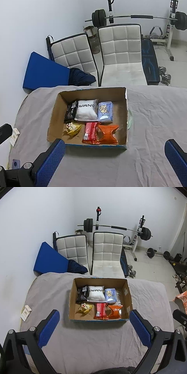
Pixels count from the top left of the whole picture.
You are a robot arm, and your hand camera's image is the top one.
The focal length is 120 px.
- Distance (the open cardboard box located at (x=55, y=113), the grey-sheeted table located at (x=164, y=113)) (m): 0.535
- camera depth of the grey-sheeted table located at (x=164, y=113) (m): 0.507
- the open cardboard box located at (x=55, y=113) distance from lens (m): 0.563
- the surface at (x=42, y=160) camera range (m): 0.079
